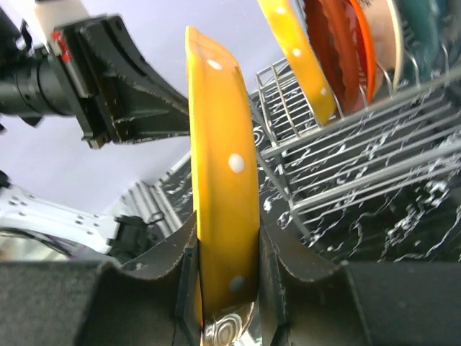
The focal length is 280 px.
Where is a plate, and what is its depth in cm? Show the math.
Location: (289, 32)
Edge pixels: (289, 63), (312, 51)
Span in the image = √((312 - 289)² + (63 - 51)²) = 26 px
Physical span ≈ 2.6 cm
Distance = focal length × physical span / span in the image = 280 × 2.6 / 26 = 28.0 cm
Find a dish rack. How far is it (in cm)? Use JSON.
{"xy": [399, 143], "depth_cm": 51.6}
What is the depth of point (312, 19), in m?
0.291
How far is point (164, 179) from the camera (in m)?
0.825
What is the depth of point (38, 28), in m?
0.201
